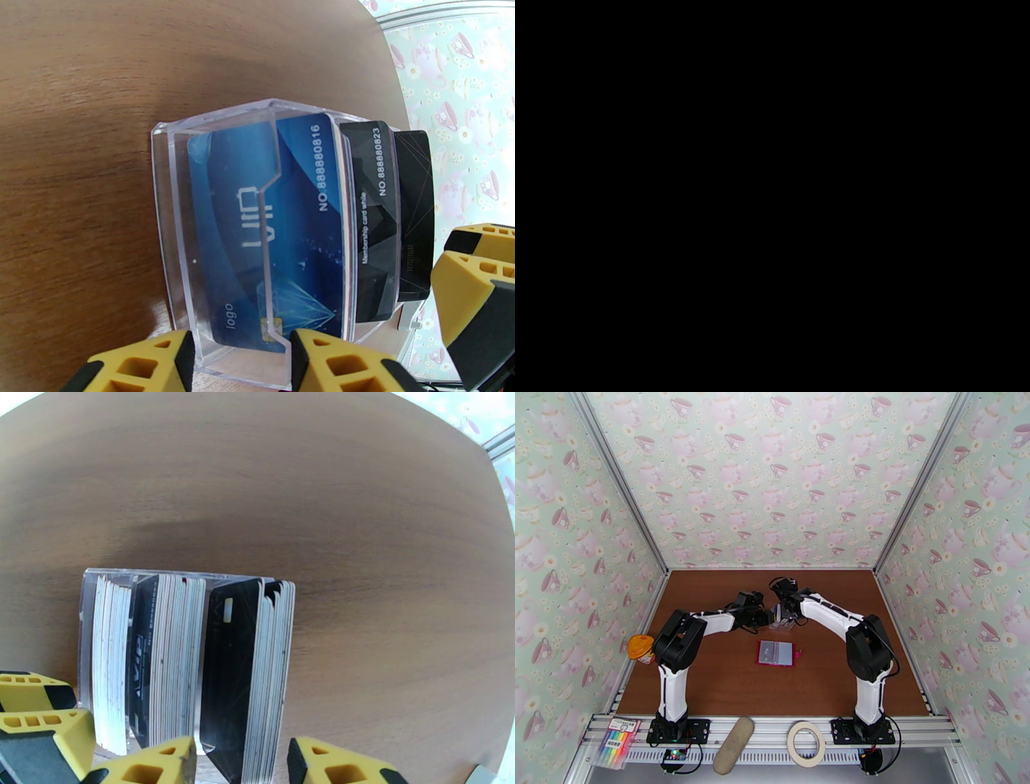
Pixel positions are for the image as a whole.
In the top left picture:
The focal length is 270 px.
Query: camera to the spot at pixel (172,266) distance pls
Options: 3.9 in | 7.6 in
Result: 3.9 in
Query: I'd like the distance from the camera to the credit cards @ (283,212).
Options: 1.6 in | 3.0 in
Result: 3.0 in
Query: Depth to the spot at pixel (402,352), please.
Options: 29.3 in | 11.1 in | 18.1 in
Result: 18.1 in
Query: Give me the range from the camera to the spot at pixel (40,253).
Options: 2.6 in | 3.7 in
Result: 2.6 in
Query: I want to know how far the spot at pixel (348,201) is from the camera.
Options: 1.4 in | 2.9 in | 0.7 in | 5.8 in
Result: 2.9 in
